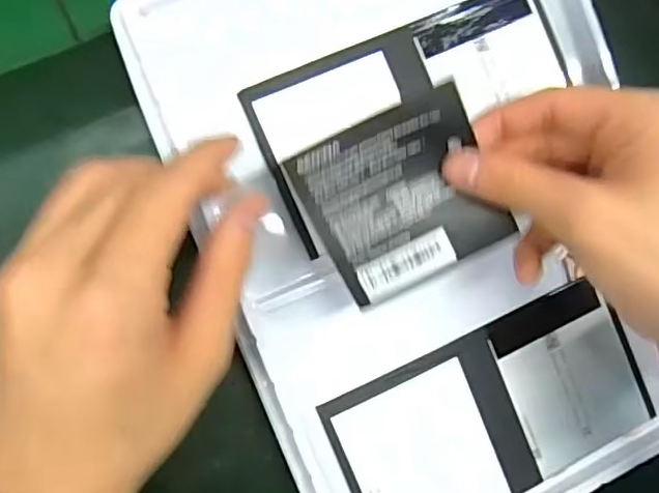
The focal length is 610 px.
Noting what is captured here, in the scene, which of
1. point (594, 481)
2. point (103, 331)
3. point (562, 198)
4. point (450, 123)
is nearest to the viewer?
point (103, 331)

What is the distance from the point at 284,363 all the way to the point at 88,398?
4.75 inches

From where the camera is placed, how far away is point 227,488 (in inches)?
12.57

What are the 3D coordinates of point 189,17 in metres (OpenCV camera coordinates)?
(-0.067, -0.110, 0.291)

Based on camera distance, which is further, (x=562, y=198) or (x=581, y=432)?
(x=581, y=432)

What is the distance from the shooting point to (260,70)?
0.993 ft

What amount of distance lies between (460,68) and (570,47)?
0.07m

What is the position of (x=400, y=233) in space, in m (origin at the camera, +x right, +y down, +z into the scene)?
(0.031, -0.006, 0.268)

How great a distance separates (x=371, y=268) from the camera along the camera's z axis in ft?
0.89

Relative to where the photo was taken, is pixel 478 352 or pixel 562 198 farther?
pixel 478 352

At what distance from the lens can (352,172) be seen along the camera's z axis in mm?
264

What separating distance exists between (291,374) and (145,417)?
10.3 cm

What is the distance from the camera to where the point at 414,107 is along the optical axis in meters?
0.25

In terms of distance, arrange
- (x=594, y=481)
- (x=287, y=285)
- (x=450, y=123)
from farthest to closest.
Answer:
(x=594, y=481)
(x=287, y=285)
(x=450, y=123)

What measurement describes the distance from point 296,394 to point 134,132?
6.26 inches

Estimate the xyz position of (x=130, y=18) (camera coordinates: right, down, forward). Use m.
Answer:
(-0.093, -0.107, 0.284)

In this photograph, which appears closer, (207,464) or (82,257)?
(82,257)

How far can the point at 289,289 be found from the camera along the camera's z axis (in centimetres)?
30.0

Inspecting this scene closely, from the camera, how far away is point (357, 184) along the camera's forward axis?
0.27 metres

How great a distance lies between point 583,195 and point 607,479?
0.19 meters

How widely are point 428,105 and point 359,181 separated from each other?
0.142 feet

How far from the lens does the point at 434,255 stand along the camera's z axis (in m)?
0.27

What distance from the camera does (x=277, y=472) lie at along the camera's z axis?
325 mm
